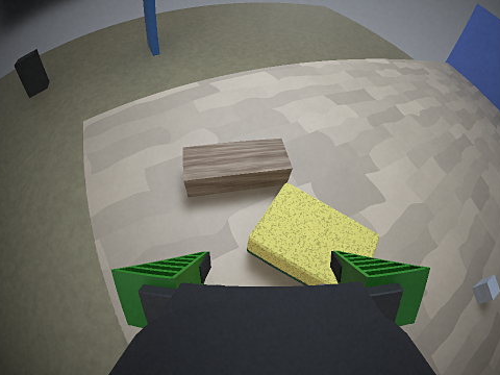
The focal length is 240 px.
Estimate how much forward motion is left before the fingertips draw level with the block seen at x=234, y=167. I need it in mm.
approx. 117 millimeters
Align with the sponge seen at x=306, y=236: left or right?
right
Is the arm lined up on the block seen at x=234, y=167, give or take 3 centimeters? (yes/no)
no
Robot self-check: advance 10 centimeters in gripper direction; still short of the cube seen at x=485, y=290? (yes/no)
no
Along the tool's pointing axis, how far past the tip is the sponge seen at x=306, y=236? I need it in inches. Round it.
approx. 3 inches
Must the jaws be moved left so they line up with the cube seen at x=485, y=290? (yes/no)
no
